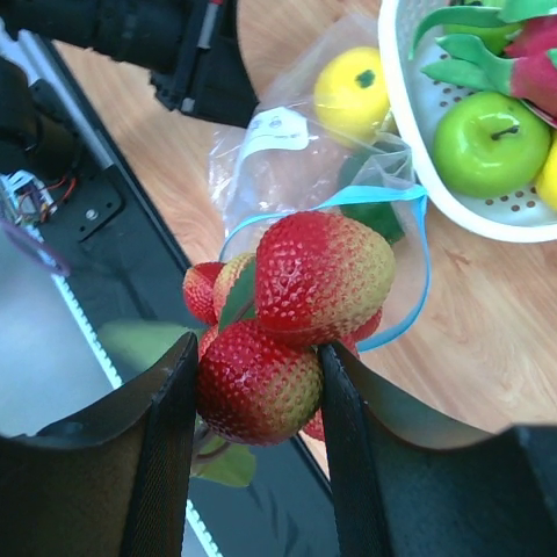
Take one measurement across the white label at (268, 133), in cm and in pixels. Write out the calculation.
Physical span ≈ 4.6 cm
Opposite edges: (244, 139), (306, 124)
Span in the image = sqrt((306 - 244)^2 + (139 - 124)^2) = 64 px
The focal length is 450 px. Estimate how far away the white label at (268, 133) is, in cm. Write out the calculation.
Distance from the camera = focal length * physical span / span in the image = 450 * 4.6 / 64 = 32.3 cm
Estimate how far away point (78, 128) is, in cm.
50.7
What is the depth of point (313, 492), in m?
0.41
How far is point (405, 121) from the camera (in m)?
0.32
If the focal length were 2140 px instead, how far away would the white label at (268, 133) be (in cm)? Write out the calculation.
Distance from the camera = focal length * physical span / span in the image = 2140 * 4.6 / 64 = 153.8 cm
